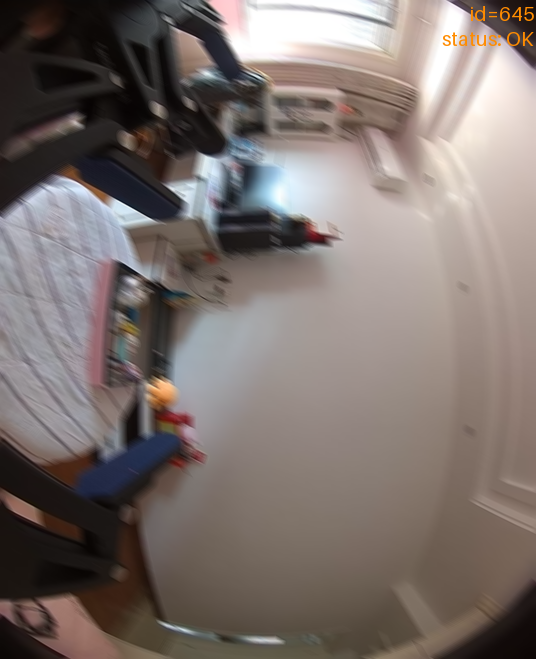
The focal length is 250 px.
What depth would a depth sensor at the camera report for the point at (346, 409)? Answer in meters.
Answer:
Its depth is about 1.59 metres.
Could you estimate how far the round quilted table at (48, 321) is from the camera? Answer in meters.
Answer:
About 0.35 metres from the camera.
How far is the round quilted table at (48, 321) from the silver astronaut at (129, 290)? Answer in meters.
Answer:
The distance is about 0.22 metres.
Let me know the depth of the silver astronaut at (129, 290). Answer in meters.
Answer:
The silver astronaut at (129, 290) sits about 0.54 metres away.
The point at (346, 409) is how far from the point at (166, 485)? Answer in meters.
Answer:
My estimate is 1.42 metres.
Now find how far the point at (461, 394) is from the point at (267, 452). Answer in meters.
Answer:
Just about 1.57 metres.
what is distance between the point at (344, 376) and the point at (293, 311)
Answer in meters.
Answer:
Roughly 0.57 metres.
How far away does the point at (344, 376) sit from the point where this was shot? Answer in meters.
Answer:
Somewhere near 1.63 metres.
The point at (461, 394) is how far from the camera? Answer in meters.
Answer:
I'd say 1.43 metres.
